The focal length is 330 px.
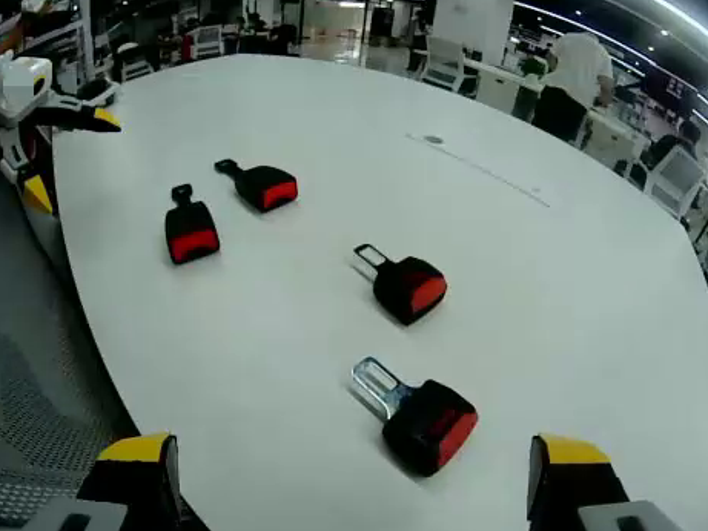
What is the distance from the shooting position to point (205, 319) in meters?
0.242

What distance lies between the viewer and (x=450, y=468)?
0.589ft

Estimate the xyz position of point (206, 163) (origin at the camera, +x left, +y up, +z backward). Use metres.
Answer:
(0.214, 0.157, -0.435)

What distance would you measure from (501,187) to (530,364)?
0.348 m

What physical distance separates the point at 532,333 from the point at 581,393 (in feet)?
0.255

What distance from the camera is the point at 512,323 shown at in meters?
0.283

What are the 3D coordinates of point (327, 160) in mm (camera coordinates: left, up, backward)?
(37, 159, -474)

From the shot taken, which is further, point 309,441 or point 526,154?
point 526,154

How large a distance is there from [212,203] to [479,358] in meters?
0.331

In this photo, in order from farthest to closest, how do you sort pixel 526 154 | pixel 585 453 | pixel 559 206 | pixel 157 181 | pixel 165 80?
pixel 165 80 → pixel 526 154 → pixel 559 206 → pixel 157 181 → pixel 585 453

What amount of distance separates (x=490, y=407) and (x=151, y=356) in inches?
10.37

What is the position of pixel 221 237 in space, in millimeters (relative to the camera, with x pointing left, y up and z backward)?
(135, 32, -318)

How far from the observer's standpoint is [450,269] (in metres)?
0.325

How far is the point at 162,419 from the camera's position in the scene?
6.91 inches

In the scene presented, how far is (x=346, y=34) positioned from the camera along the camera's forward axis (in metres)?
3.433

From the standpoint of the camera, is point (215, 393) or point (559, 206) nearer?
point (215, 393)

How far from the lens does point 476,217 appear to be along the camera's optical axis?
41.4 centimetres

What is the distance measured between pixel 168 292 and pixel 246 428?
0.146 meters

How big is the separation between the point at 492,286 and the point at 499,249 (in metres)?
0.074

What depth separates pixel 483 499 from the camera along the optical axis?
163 mm

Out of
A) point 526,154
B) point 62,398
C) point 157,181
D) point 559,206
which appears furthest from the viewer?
point 526,154

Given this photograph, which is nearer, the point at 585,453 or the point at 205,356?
the point at 585,453

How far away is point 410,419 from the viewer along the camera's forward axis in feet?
0.600
